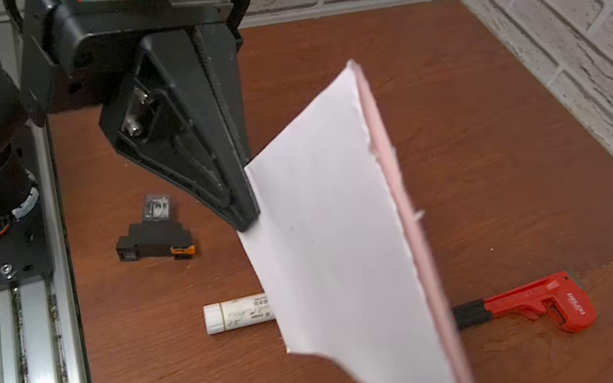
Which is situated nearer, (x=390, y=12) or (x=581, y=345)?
(x=581, y=345)

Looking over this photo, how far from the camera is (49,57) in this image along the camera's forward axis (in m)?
0.165

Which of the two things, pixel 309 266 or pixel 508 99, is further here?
pixel 508 99

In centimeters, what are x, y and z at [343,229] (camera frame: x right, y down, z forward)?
(1.1, 1.2, 13.8)

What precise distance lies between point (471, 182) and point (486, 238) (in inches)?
3.24

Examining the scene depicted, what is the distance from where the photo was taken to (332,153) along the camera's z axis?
133mm

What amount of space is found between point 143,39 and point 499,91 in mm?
639

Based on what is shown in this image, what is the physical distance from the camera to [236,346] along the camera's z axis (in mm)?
388

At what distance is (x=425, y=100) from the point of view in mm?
660

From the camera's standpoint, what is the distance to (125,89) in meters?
0.188

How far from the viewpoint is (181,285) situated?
1.372ft

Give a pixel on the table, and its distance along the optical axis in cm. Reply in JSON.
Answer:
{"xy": [559, 178], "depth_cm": 59.7}

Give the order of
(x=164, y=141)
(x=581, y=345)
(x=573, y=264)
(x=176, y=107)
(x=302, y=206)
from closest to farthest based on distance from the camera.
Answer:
1. (x=302, y=206)
2. (x=176, y=107)
3. (x=164, y=141)
4. (x=581, y=345)
5. (x=573, y=264)

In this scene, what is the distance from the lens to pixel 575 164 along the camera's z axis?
0.618m

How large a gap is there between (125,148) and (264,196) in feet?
0.258

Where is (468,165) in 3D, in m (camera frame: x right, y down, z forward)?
(0.210, -0.029, 0.586)

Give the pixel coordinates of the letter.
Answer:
(353, 277)

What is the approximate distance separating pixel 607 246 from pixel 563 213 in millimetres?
60

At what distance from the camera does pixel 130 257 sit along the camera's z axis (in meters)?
0.423
